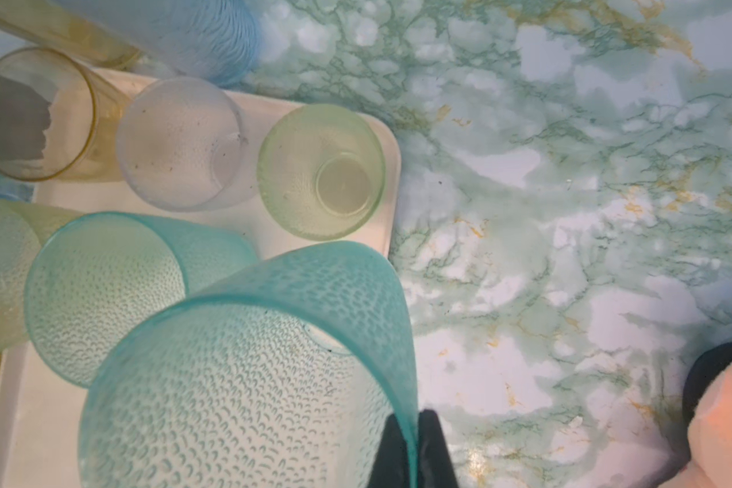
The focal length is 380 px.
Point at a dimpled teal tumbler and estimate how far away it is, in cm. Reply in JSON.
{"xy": [261, 475], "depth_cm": 12.3}
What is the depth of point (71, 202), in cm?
29.9
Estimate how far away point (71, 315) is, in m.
0.182
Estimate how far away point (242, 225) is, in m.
0.297
